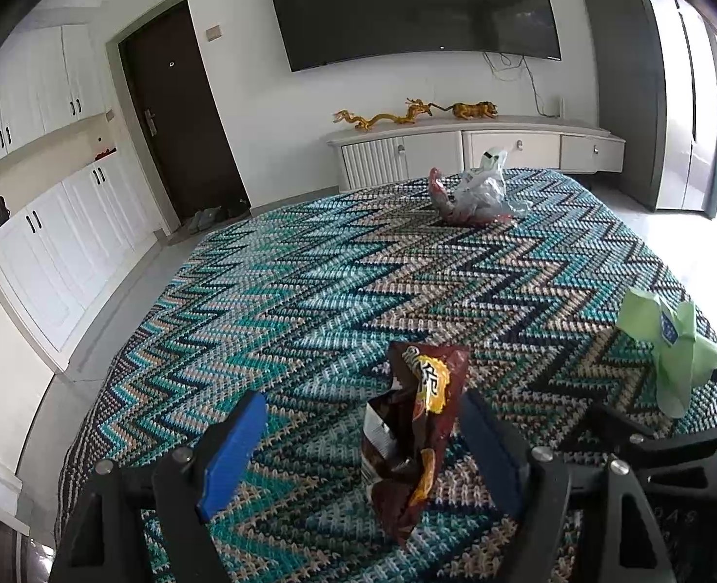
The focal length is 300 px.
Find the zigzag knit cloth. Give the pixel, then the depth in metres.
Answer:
[318,286], 0.260 metres

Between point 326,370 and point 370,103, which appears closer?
point 326,370

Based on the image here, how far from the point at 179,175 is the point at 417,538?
2734 mm

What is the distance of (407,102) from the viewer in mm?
1330

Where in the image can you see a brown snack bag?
[415, 437]

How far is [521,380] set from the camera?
5.84 inches

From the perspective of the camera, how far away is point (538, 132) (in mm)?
1192

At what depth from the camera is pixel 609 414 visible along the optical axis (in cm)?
10.2

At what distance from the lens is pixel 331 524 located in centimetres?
11.0

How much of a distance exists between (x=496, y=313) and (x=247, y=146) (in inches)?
67.90

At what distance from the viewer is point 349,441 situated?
146 mm

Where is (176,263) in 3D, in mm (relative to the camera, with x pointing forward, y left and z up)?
(1691, 1188, 203)

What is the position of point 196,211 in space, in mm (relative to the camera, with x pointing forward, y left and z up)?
(2261, 1395, 707)

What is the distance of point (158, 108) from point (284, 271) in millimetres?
2577

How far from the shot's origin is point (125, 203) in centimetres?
177.8

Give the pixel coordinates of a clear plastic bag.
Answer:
[474,193]

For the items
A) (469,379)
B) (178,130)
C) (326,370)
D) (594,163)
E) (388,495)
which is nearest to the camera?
(388,495)

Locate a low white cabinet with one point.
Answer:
(488, 145)

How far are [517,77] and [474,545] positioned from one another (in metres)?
1.986

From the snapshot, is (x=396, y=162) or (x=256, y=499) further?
(x=396, y=162)

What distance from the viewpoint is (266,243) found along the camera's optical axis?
1.166ft
